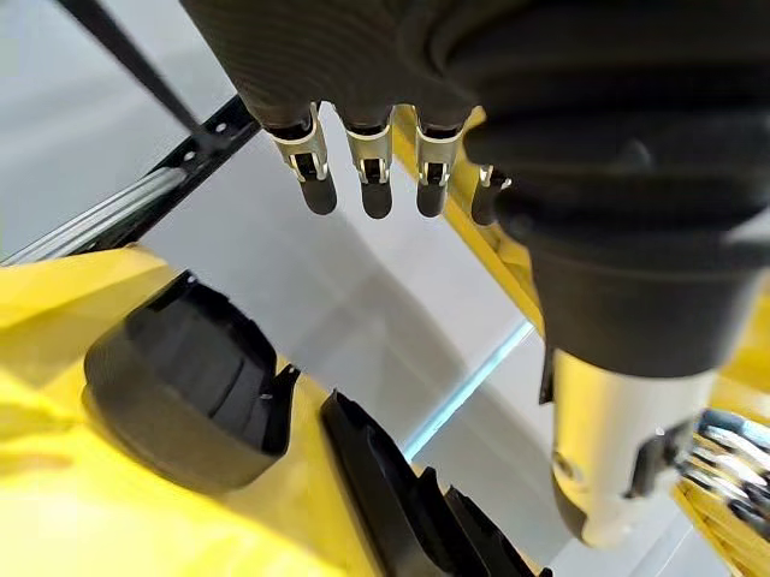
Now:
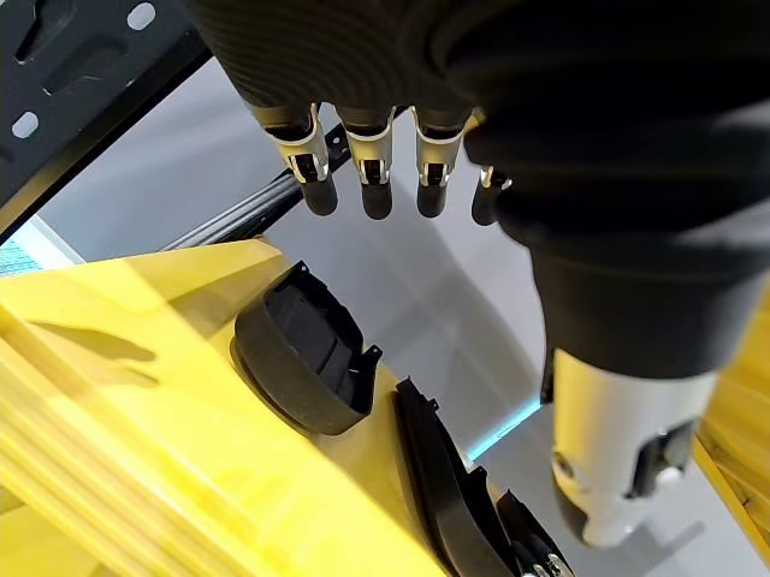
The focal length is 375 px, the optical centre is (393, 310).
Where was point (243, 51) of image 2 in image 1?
on the gripper
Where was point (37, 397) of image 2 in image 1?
out of view
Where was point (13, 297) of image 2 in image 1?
out of view
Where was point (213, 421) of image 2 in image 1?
[48, 512]
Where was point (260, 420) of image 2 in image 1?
[131, 490]
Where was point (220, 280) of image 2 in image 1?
[69, 305]
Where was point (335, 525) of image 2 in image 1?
out of view
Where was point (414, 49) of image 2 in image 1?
on the gripper
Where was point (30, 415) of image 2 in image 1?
out of view
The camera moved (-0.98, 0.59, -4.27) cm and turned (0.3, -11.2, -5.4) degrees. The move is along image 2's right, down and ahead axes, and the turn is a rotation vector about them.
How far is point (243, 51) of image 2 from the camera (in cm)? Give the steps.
Same point in image 1: it moves with the camera, so can't triangulate
Depth ≈ 7.4 cm
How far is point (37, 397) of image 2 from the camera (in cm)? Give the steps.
Same point in image 1: out of view, so can't triangulate
Depth ≈ 15.1 cm
